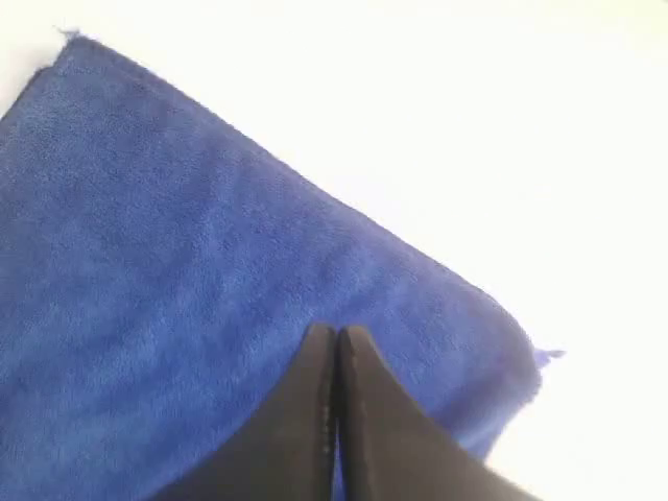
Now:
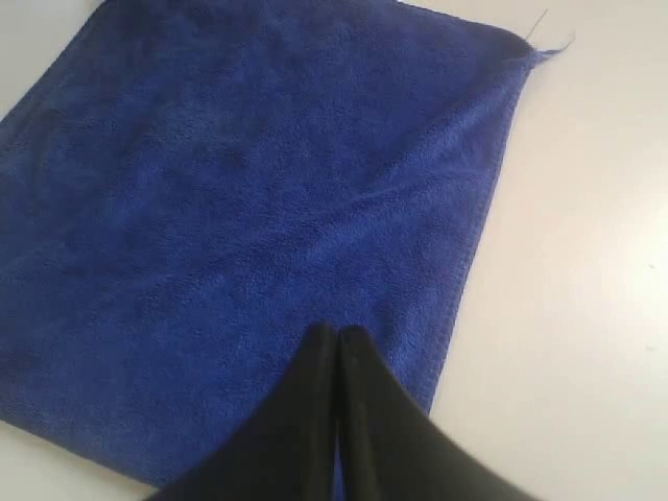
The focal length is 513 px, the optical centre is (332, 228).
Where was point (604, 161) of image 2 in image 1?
out of view
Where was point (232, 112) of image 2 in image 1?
[125, 418]
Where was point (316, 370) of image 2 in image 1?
on the gripper
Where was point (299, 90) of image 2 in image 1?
[228, 389]
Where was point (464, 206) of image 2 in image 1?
out of view
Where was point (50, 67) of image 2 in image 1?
out of view
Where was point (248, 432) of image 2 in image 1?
on the gripper
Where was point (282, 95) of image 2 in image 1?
[203, 395]
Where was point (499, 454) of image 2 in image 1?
out of view
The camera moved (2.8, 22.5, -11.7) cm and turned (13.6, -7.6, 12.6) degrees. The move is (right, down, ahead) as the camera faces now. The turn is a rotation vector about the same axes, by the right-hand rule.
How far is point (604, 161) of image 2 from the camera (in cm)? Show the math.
In image 1: out of view, so can't triangulate
Depth: about 33.2 cm
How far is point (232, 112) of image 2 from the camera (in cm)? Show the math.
In image 1: (125, 418)
Lens distortion: small
With the camera's turn undone = (125, 418) rotated by (-13.6, 7.6, -12.6) degrees = (242, 600)
Shift in y = 600 - 112 = 488 px
Pixels from centre = 600 - 228 = 372 px
Depth = (focal length * move down - pixels from centre * move ahead) / shift = (513 * 22.5 - 372 * (-11.7)) / 488 = (11542.5 - (-4352.4)) / 488 = 15894.9 / 488 = 32.6 cm
